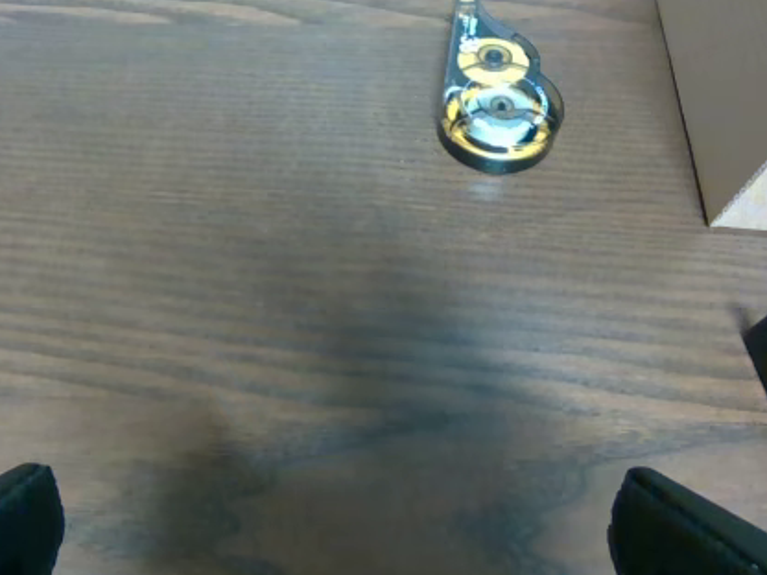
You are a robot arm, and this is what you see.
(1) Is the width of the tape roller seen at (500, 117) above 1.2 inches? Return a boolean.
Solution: true
